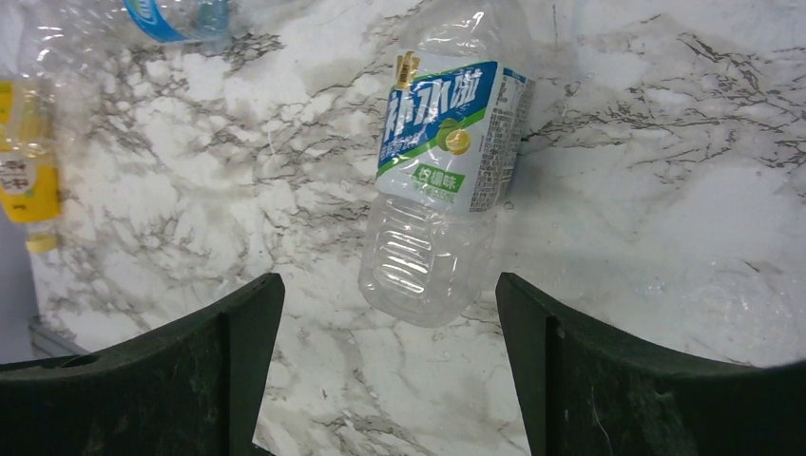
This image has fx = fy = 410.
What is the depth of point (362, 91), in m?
0.28
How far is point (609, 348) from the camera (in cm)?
8.0
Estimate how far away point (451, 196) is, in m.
0.19
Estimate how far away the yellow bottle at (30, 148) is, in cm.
52.7
